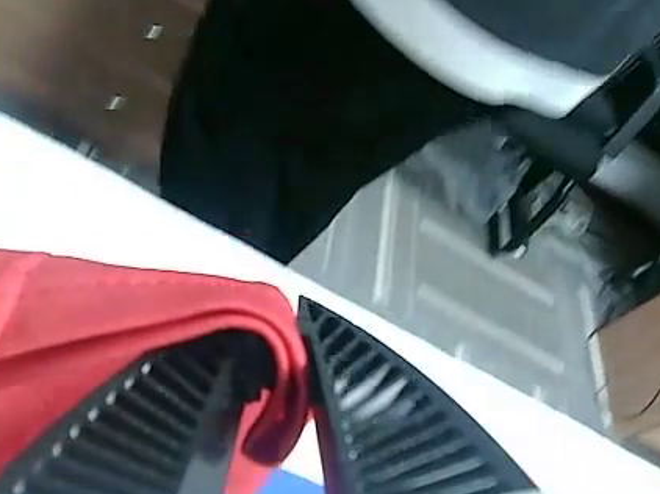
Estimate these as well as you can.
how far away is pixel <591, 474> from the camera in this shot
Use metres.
0.548m.
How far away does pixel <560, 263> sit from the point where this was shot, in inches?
Approximately 87.9in.
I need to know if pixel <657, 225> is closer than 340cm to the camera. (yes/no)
Yes
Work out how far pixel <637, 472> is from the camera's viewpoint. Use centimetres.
Depth: 58.0cm.
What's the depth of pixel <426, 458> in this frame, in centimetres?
I'd say 9.3cm.
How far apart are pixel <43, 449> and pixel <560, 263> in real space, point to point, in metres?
I get 2.268m.
